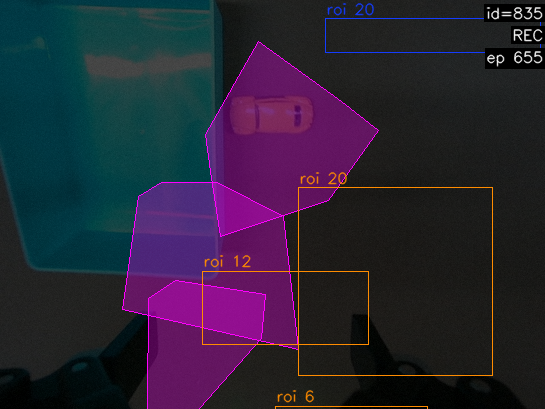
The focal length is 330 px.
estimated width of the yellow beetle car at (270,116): 4.4 cm.
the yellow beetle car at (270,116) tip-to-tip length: 10.8 cm.
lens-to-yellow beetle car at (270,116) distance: 40.9 cm.
